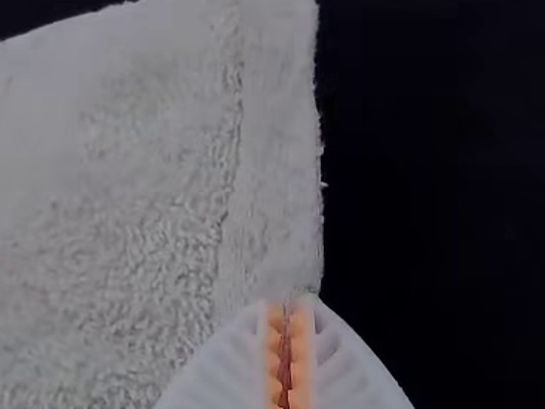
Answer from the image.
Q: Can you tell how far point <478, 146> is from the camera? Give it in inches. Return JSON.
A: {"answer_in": 7.9}
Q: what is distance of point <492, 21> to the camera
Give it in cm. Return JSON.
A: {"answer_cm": 21.3}
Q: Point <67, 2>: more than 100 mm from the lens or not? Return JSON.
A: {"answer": true}
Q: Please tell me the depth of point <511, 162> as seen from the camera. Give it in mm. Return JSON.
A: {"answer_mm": 197}
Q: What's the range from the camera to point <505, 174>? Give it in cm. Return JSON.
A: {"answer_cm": 19.6}
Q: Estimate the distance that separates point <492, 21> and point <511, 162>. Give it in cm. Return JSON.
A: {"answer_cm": 4.3}
